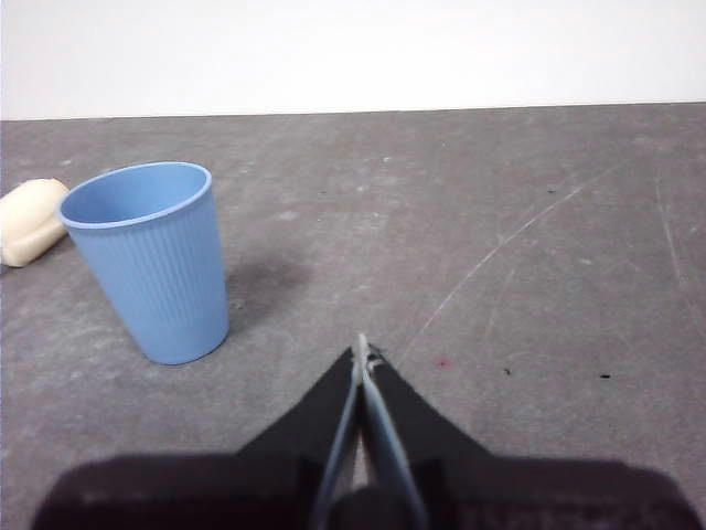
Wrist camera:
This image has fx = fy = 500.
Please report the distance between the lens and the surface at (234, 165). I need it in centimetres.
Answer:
Close to 59.2 cm.
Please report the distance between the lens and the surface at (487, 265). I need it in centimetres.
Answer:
Close to 37.7 cm.
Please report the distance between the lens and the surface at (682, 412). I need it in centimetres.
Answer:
Close to 25.3 cm.
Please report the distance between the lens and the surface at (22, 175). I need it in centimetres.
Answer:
Close to 61.3 cm.
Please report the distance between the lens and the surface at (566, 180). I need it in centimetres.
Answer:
Close to 48.8 cm.
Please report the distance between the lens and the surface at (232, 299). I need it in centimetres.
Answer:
Close to 36.5 cm.
